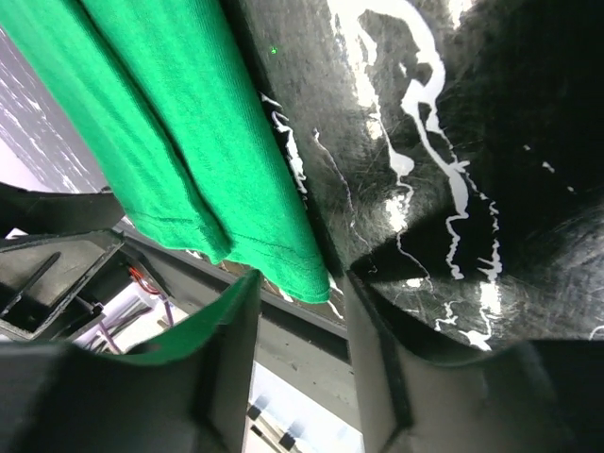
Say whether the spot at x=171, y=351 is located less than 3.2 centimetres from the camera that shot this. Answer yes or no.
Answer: No
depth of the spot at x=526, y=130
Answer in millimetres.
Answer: 69 millimetres
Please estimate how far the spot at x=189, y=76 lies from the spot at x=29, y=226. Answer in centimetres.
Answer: 23.5 centimetres
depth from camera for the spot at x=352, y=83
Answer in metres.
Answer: 0.088 metres
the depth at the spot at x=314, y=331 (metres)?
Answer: 0.236 metres
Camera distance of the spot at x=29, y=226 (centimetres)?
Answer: 27.3 centimetres
